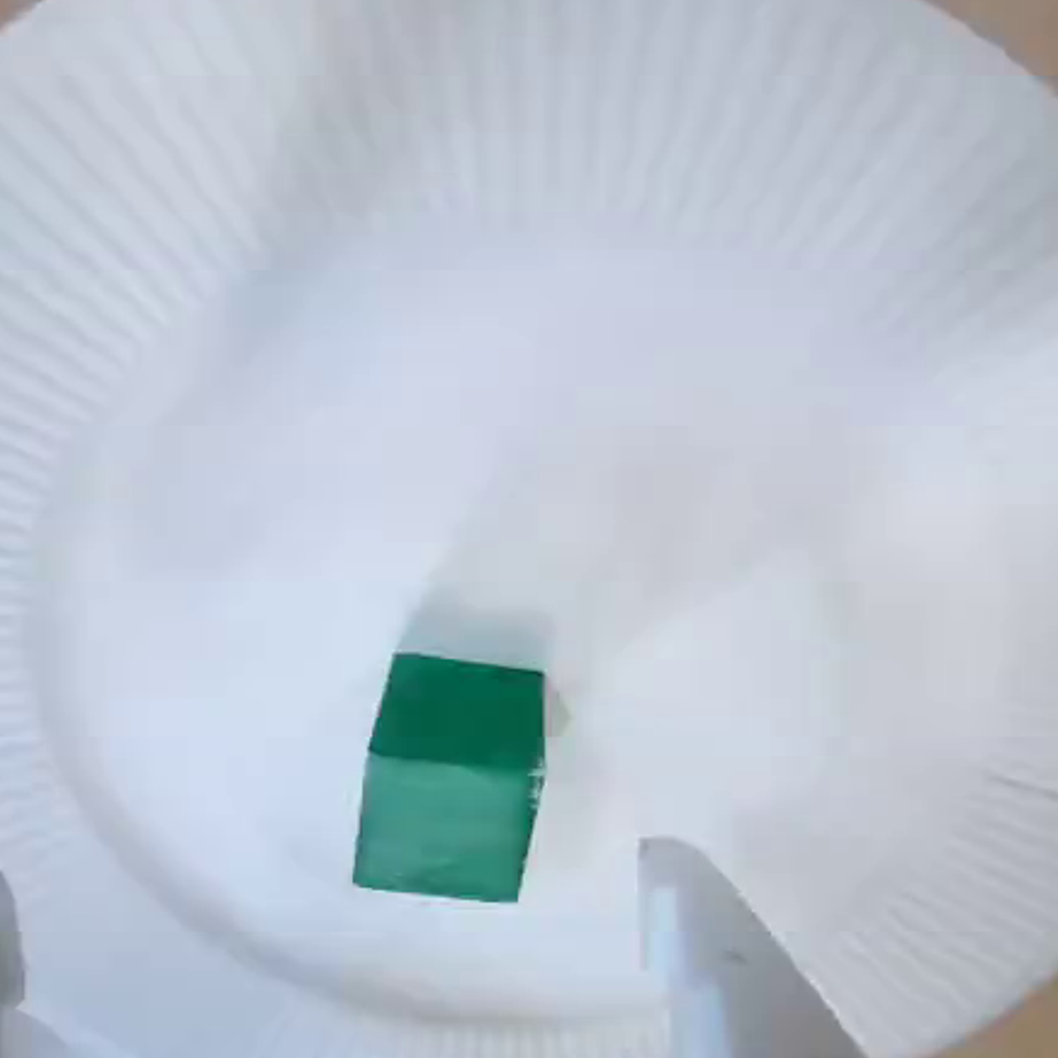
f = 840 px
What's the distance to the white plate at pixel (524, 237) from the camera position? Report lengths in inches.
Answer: approximately 4.0 inches
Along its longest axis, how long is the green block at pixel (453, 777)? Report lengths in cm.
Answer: approximately 3.2 centimeters
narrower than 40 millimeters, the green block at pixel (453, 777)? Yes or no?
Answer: yes
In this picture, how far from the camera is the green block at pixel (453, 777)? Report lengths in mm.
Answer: approximately 106 millimeters
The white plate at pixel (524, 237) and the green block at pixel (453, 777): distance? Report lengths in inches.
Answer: approximately 2.6 inches
